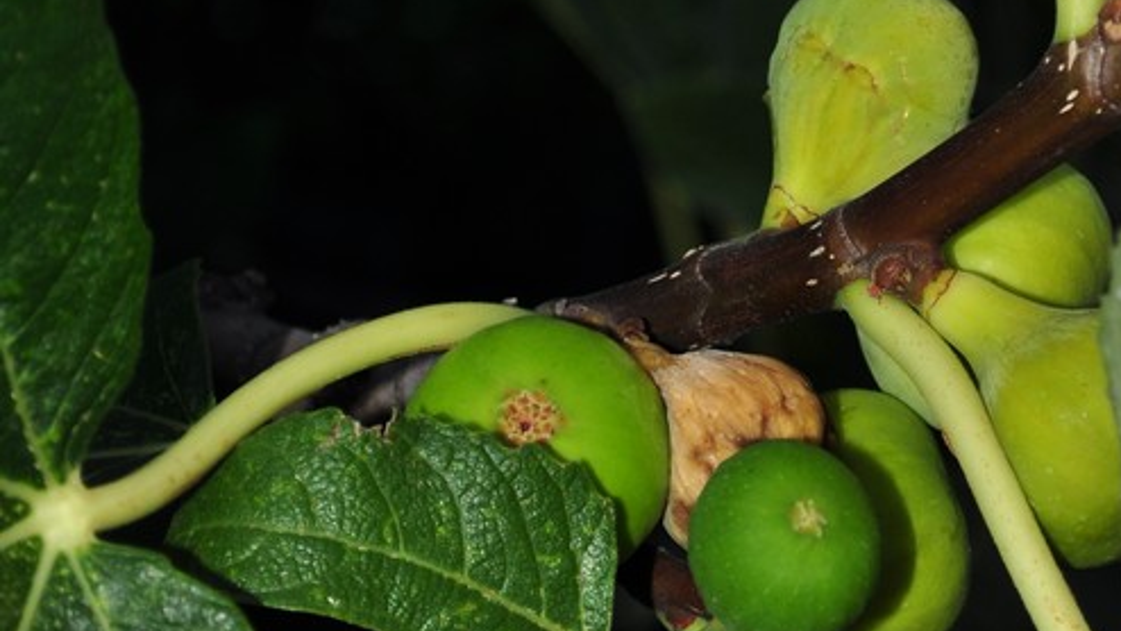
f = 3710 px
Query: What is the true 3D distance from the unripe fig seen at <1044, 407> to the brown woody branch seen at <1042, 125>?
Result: 42 mm
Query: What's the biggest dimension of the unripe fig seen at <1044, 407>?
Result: 41 mm
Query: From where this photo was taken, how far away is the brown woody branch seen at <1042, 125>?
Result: 464 mm
